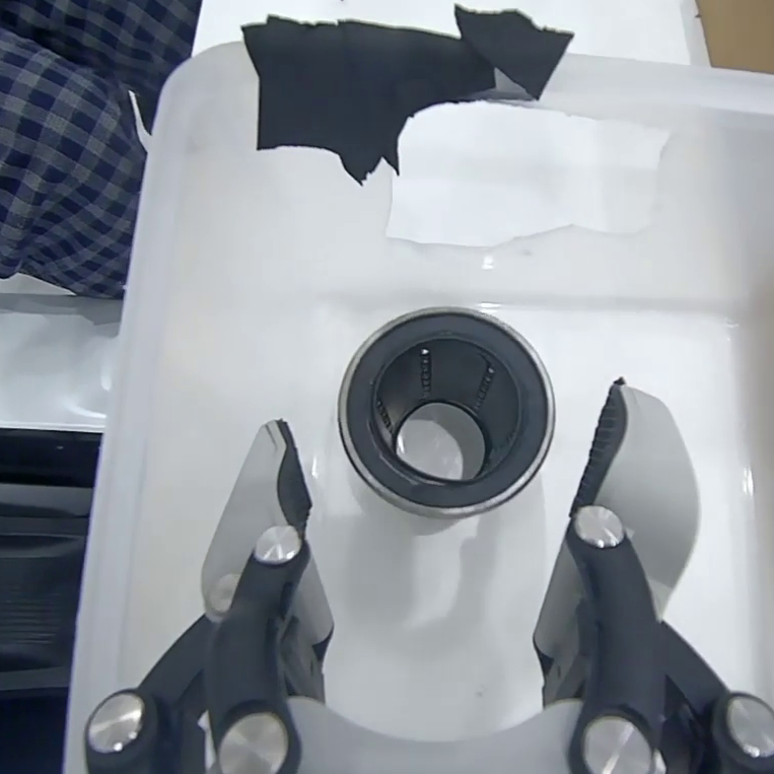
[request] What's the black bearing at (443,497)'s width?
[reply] The estimated width of the black bearing at (443,497) is 5 centimetres.
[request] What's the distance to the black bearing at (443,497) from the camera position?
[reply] The z-distance from the camera to the black bearing at (443,497) is 11 centimetres.
